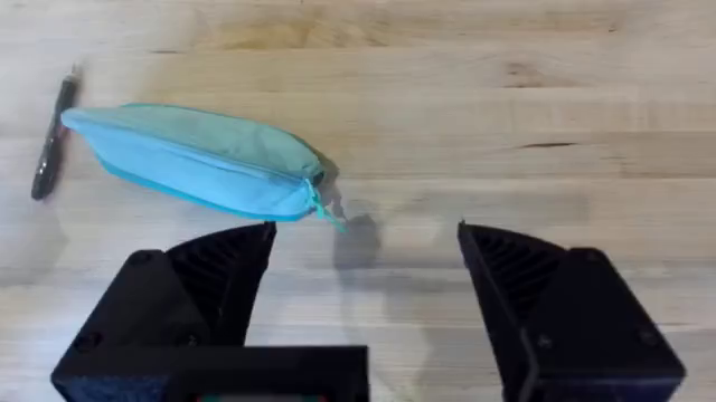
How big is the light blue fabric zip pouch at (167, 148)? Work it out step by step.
Physical span ≈ 21.4 cm
Endpoints: (62, 122), (313, 184)
Span in the image = √((313 − 62)² + (184 − 122)²) = 259 px
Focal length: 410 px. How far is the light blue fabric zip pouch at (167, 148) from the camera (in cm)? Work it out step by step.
Distance = focal length × physical span ÷ span in the image = 410 × 21.4 ÷ 259 = 33.9 cm
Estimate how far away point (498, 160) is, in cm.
40.5
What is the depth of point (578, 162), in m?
0.40
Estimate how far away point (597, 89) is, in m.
0.40
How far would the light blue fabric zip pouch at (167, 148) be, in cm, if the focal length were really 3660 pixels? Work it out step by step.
Distance = focal length × physical span ÷ span in the image = 3660 × 21.4 ÷ 259 = 302.4 cm
